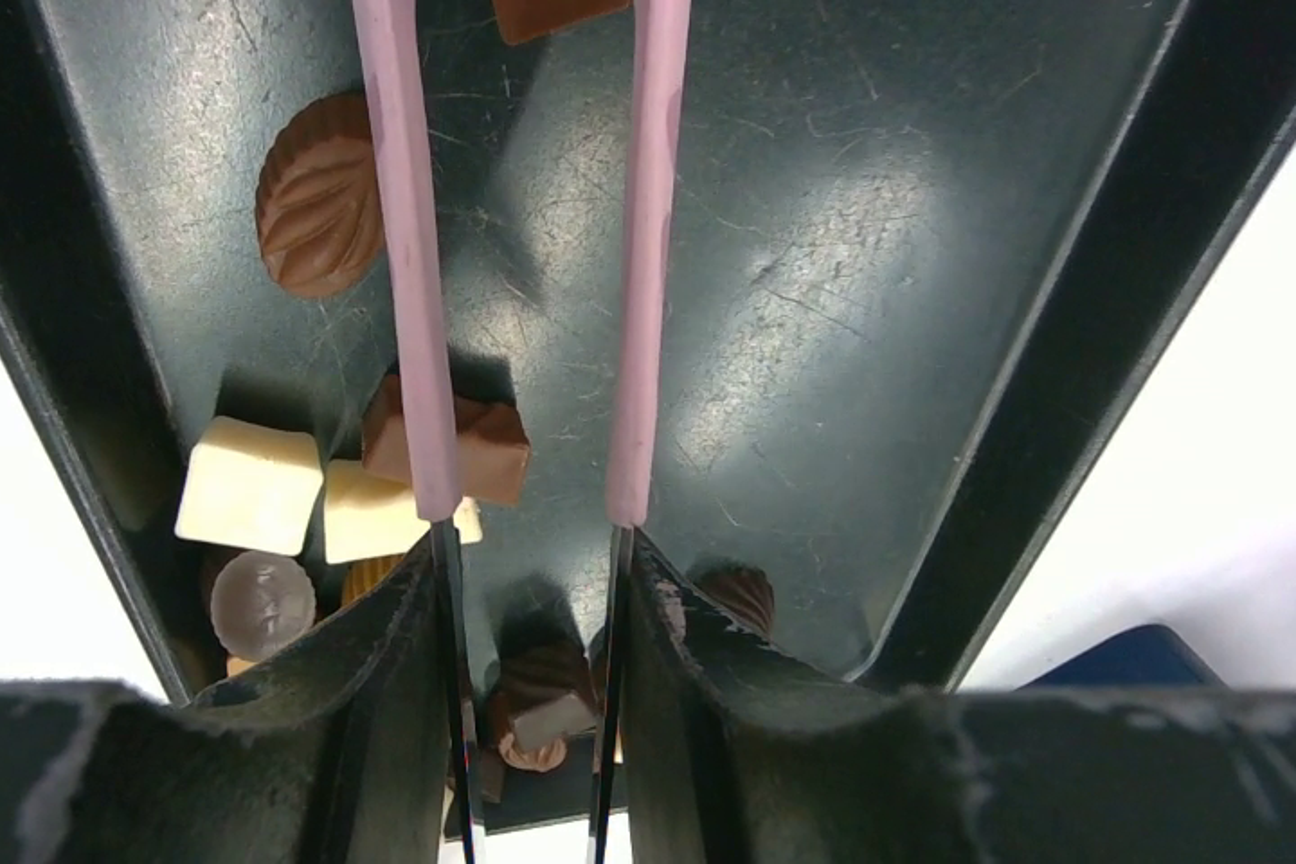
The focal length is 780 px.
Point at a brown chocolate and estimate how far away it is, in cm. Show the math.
Pixel: (317, 180)
Opposite edges: (304, 108), (329, 295)
Span in the image = √((329 − 304)² + (295 − 108)²) = 189 px
Real span ≈ 3.2 cm
Depth = focal length × real span ÷ span in the image = 780 × 3.2 ÷ 189 = 13.2 cm
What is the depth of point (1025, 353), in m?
0.202
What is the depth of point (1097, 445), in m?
0.195
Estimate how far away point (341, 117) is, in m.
0.132
